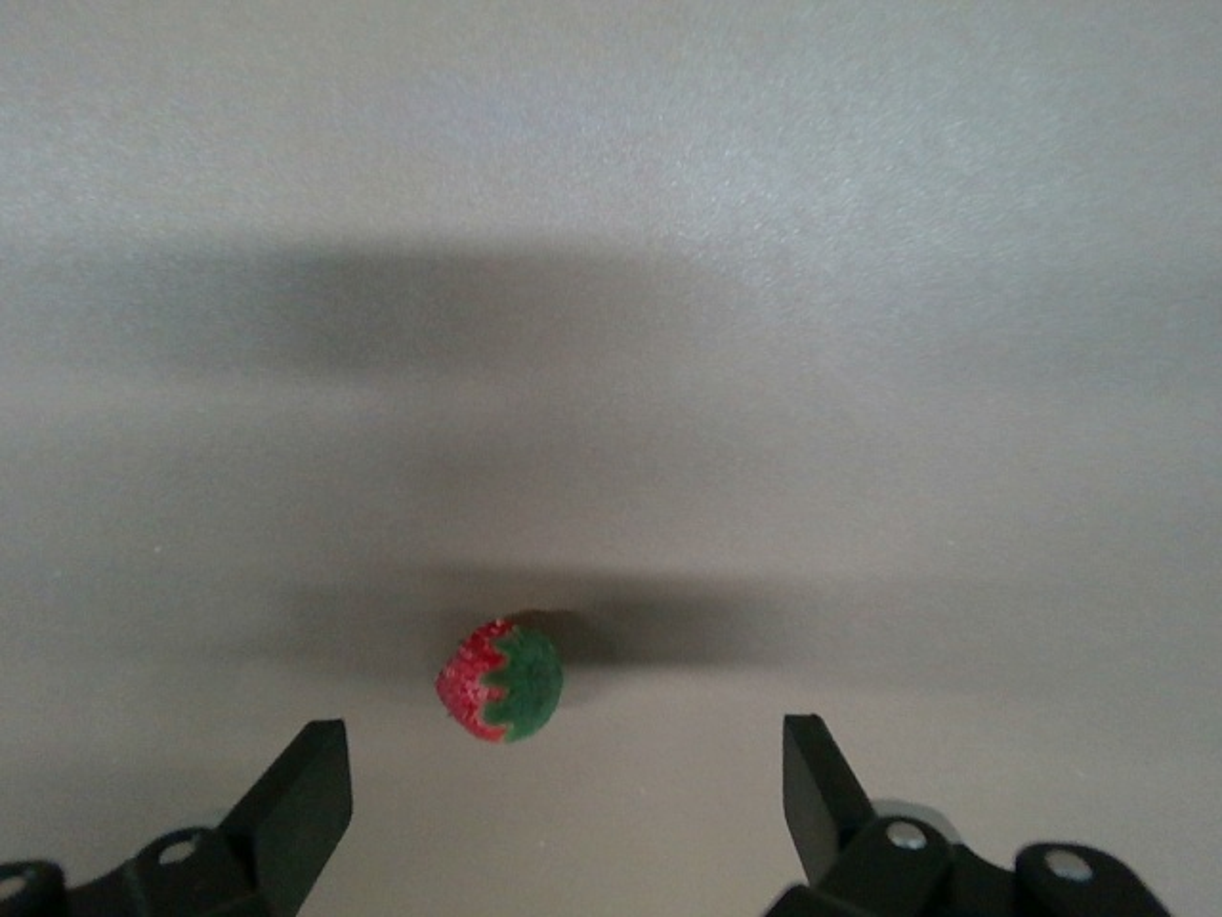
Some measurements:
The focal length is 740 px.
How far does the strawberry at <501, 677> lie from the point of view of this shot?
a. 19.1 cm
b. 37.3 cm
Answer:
a.
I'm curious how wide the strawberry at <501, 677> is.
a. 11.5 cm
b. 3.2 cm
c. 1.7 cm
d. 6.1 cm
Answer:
b.
